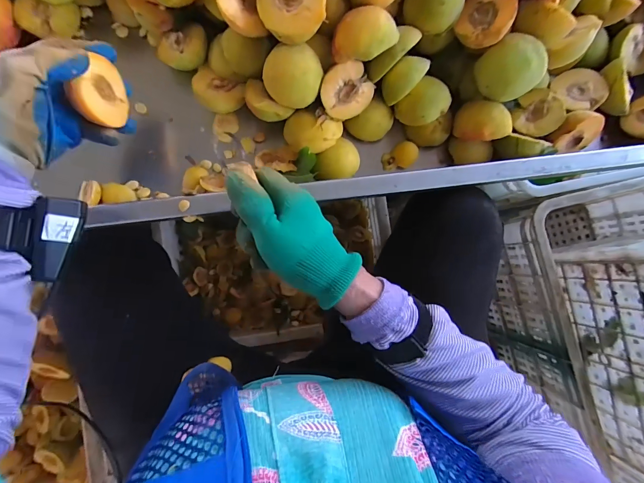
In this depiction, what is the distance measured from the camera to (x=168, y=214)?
1.110 feet

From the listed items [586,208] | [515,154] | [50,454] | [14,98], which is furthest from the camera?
[586,208]

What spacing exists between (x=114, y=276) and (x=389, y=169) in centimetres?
38.4

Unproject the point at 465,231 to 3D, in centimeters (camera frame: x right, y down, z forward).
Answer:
(16.4, -1.1, 37.8)

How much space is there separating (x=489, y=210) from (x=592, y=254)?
0.275m

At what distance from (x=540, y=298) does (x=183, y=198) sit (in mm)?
569

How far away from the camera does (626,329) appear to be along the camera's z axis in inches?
18.27

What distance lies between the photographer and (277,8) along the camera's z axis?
11.71 inches

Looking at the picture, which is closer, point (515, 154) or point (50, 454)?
point (515, 154)

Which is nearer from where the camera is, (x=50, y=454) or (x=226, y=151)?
(x=226, y=151)

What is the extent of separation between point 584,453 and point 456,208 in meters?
0.243

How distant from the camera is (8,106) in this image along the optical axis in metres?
0.244

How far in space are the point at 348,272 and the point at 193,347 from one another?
1.235ft

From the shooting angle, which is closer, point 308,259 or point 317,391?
point 308,259

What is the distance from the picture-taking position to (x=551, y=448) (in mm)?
240

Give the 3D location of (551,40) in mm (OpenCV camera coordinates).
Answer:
(235, -206, 339)

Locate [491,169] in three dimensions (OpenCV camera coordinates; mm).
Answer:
(182, -77, 356)

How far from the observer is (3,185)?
249mm

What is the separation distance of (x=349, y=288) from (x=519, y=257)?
1.541ft

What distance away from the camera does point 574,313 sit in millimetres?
551

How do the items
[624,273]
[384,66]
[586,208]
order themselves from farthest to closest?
[586,208], [624,273], [384,66]

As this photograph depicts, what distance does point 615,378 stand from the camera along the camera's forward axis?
1.616 feet

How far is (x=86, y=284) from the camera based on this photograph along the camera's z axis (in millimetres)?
413
